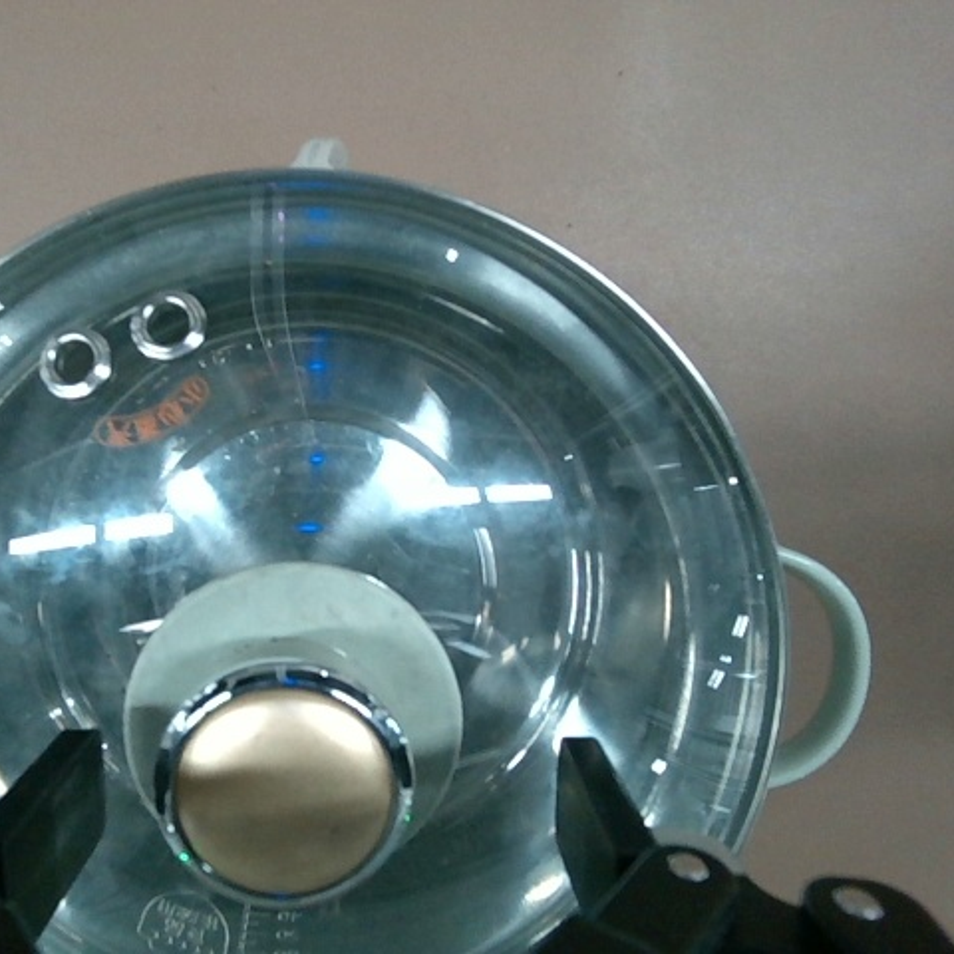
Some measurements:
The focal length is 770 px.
Q1. the copper knob at pixel column 287, row 799 less than 0.7 inches from the end effector fingertips
Answer yes or no.
A1. no

Q2. by how far is the lid at pixel column 334, row 458 above or below the gripper axis in the wrist cam image
Give it in inches.
A2. 3 up

